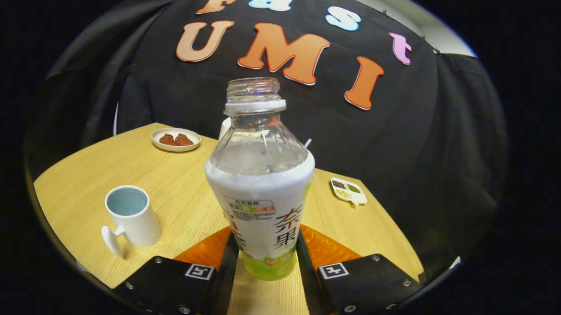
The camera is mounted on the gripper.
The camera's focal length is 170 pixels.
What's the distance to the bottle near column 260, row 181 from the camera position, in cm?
7.2
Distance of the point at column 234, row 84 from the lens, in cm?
7.6
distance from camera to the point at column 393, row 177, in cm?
79.2
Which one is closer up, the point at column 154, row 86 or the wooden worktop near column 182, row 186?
wooden worktop near column 182, row 186
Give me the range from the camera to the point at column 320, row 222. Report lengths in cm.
38.4
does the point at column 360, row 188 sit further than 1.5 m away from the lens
no
